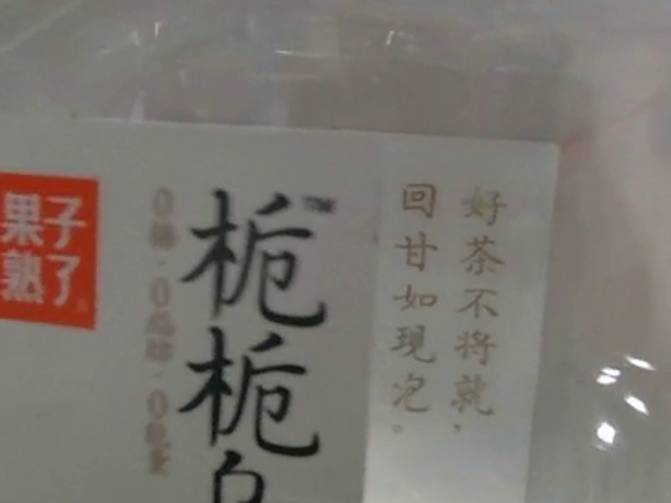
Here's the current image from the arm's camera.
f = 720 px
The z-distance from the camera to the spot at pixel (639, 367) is 95 mm.
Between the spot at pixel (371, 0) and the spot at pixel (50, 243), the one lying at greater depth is the spot at pixel (371, 0).
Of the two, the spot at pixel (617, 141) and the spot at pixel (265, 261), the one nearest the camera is the spot at pixel (265, 261).
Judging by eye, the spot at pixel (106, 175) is 53 mm from the camera.
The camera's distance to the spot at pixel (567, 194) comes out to 92 mm.
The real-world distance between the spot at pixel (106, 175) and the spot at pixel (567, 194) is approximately 61 mm.
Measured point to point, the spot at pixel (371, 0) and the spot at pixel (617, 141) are 36 mm apart.
